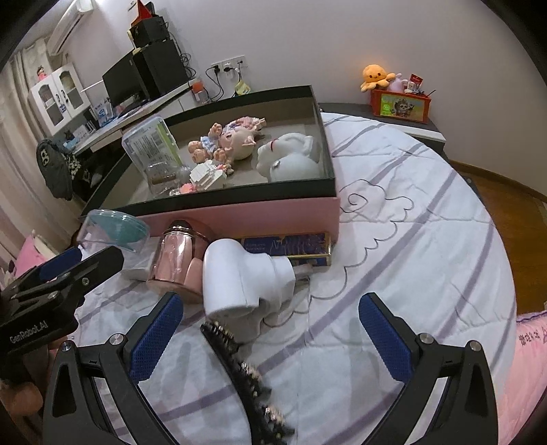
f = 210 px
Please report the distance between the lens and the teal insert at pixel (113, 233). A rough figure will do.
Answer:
Maybe 13 centimeters.
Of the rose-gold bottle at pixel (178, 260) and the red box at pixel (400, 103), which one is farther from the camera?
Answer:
The farther one is the red box.
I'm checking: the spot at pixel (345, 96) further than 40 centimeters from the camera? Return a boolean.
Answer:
true
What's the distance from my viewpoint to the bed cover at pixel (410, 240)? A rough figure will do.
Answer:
Estimated at 14 centimeters.
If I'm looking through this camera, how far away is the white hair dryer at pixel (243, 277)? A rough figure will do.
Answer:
11 centimeters.
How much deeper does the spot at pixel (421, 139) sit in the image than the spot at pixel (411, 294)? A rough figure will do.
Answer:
Depth difference is 64 centimeters.
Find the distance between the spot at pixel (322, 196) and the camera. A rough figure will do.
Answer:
I'd say 12 centimeters.
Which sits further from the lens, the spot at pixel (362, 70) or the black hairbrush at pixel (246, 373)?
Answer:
I'd go with the spot at pixel (362, 70).
